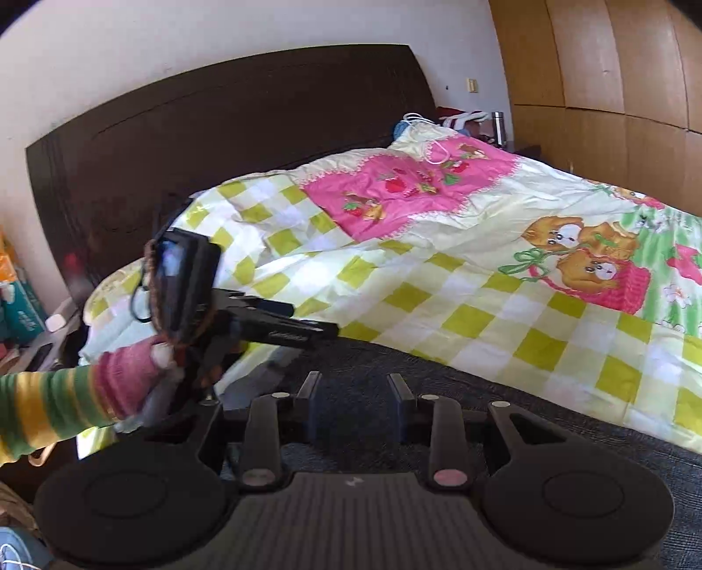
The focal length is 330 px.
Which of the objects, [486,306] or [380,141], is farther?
[380,141]

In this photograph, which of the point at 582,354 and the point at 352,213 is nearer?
the point at 582,354

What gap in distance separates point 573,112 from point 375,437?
221.0cm

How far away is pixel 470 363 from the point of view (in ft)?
1.15

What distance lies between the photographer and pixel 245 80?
814 mm

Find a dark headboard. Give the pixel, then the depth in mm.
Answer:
(241, 132), 853 mm

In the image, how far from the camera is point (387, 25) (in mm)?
1097

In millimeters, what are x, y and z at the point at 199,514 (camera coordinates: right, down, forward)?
(-26, 35, 41)

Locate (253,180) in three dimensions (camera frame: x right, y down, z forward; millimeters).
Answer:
(-249, -304, 742)

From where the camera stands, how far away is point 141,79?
66.7 cm

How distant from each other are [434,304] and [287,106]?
2.810 feet

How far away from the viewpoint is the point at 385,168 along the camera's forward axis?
0.87 meters

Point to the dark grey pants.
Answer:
[483,404]

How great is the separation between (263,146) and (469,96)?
1369 millimetres

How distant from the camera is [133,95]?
622 millimetres

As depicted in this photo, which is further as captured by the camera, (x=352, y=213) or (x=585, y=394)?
(x=352, y=213)

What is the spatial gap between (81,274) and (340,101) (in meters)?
1.03

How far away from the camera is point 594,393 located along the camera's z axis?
0.27 m

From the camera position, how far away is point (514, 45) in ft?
4.80
